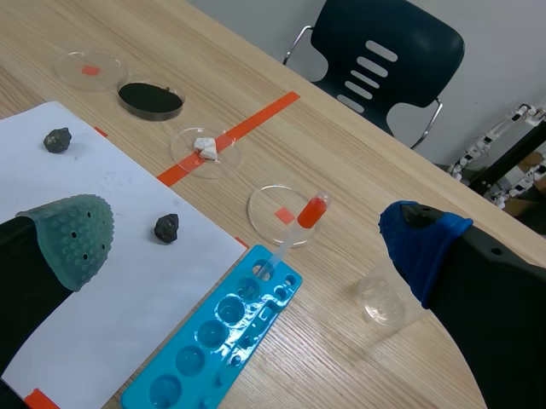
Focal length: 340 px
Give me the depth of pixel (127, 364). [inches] ~10.3 in.
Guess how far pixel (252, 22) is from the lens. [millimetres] ~1188 mm.
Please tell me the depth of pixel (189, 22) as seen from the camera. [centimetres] ~62.1 cm.
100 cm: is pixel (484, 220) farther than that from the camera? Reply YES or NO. NO.
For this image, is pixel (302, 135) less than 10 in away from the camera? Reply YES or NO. NO.
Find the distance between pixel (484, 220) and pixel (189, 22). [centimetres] ~63.0 cm.
